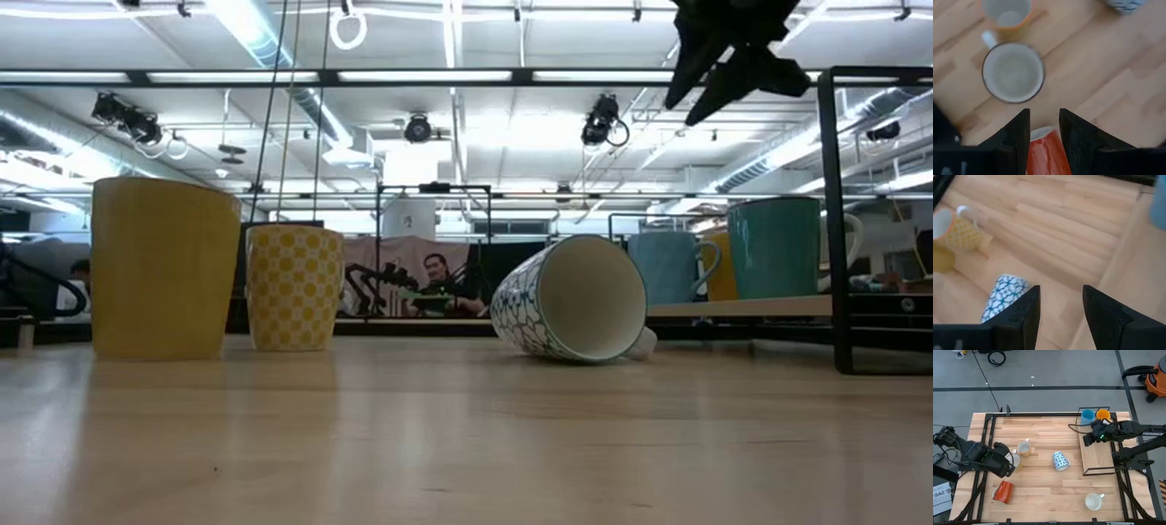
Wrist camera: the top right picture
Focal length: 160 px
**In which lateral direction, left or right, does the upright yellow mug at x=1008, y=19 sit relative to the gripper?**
left

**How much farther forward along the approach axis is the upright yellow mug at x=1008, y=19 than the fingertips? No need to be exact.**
about 27 cm

